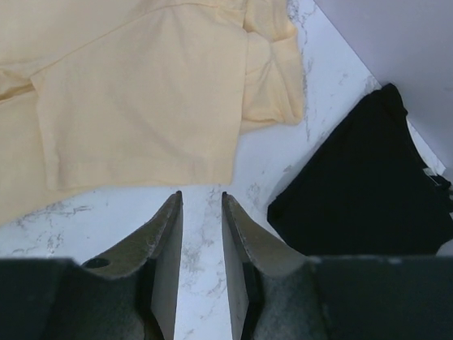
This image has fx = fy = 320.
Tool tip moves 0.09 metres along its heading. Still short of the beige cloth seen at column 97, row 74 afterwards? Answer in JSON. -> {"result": true}
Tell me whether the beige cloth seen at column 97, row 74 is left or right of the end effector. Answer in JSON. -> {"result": "left"}
